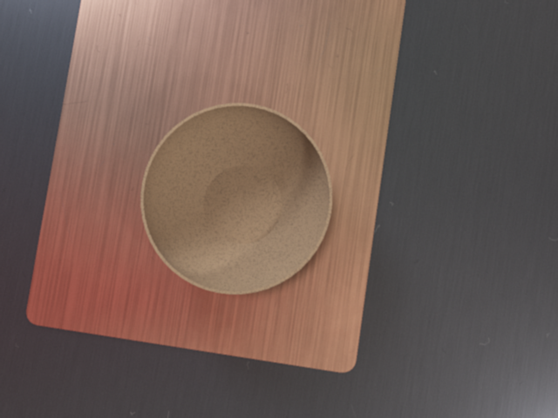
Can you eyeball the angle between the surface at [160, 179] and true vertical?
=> approx. 33°
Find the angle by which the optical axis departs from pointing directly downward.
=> approx. 8°
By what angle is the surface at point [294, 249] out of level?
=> approx. 41°
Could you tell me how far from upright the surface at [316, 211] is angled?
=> approx. 42°
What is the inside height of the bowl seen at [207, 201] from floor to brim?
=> approx. 4 cm
